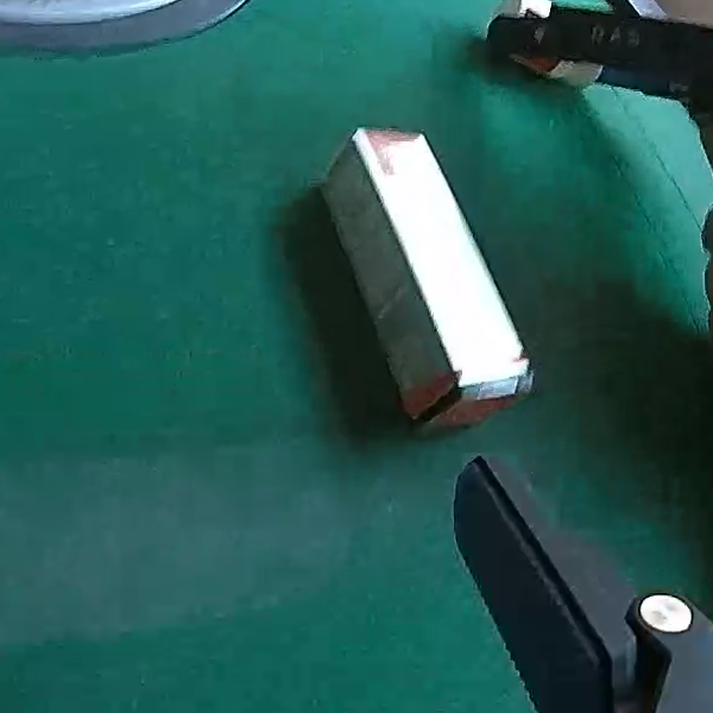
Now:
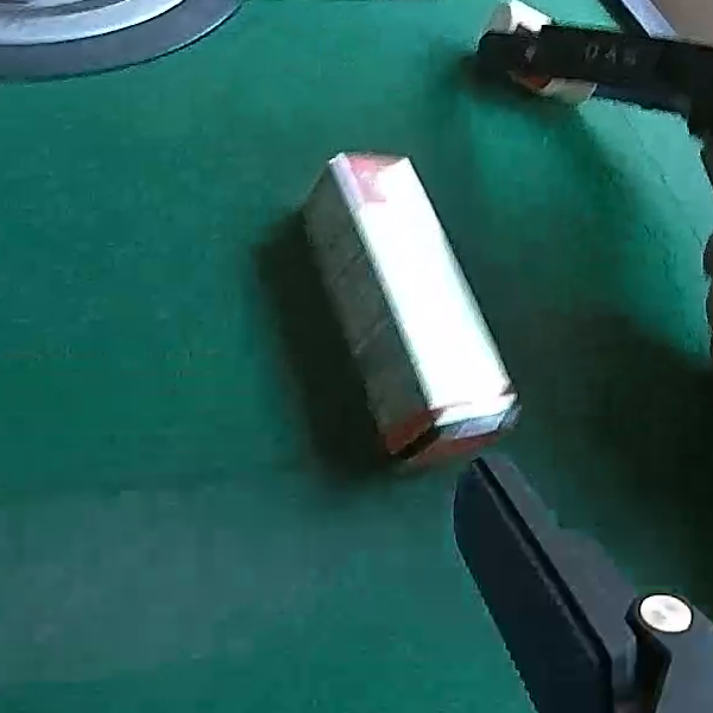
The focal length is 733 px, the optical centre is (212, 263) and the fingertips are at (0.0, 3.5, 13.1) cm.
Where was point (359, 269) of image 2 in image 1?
[379, 239]
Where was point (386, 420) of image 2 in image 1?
[408, 384]
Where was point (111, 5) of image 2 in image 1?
out of view
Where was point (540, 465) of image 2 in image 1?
[551, 431]
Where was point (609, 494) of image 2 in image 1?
[616, 460]
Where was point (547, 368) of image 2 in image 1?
[557, 339]
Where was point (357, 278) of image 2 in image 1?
[377, 248]
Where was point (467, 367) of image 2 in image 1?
[484, 334]
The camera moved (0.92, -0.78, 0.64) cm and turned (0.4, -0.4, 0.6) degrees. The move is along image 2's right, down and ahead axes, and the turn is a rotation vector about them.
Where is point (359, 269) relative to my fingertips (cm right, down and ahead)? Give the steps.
Same point in image 1: (379, 239)
Lens distortion: small
Without the rotation = (379, 239) rotated by (-0.4, 0.4, -0.6) degrees = (384, 242)
Disparity in y = 242 - 269 = -27 px
Pixels from centre = 242 - 263 = -21 px
Depth = (focal length * move down - pixels from centre * move ahead) / disparity = (733 * (-0.78) - (-21) * 0.64) / (-27) = (-571.74 - (-13.44)) / (-27) = -558.3 / (-27) = 20.7 cm
Right of the camera = (x - centre x) * depth / focal length = (359 - 212) * 20.7 / 733 = 4.2 cm
Down from the camera = (y - centre y) * depth / focal length = (269 - 263) * 20.7 / 733 = 0.2 cm
From the fingertips = (right, down, depth) - fingertips = (4.2, 0.2, 20.7) - (0.0, 3.5, 13.1) = (4.2, -3.3, 7.6) cm
Between the fingers? no
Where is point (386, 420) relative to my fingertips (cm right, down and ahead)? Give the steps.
Same point in image 1: (408, 384)
Lens distortion: small
Without the rotation = (408, 384) rotated by (-0.4, 0.4, -0.6) degrees = (415, 387)
Disparity in y = 387 - 420 = -33 px
Pixels from centre = 387 - 263 = 124 px
Depth = (focal length * move down - pixels from centre * move ahead) / disparity = (733 * (-0.78) - 124 * 0.64) / (-33) = (-571.74 - 79.36) / (-33) = -651.1 / (-33) = 19.7 cm
Right of the camera: about 4.8 cm
Down from the camera: about 4.4 cm
From the fingertips = (right, down, depth) - fingertips = (4.8, 4.4, 19.7) - (0.0, 3.5, 13.1) = (4.8, 0.9, 6.6) cm
Between the fingers? no
